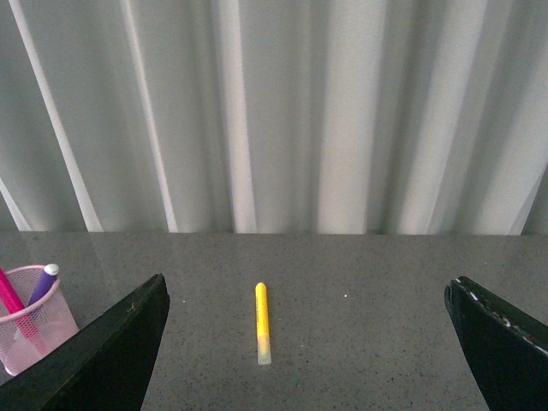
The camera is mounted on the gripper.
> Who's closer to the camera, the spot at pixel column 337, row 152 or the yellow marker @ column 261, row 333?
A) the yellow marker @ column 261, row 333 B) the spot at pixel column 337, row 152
A) the yellow marker @ column 261, row 333
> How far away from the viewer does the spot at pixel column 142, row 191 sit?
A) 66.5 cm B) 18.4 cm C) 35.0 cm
A) 66.5 cm
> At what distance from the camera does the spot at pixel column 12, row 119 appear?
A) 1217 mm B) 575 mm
B) 575 mm
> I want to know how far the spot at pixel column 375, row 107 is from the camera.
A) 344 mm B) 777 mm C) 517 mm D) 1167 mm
C) 517 mm
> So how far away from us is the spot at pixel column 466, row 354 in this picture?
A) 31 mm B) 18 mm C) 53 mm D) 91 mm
D) 91 mm
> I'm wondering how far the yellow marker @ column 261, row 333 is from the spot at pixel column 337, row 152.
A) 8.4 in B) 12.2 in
B) 12.2 in
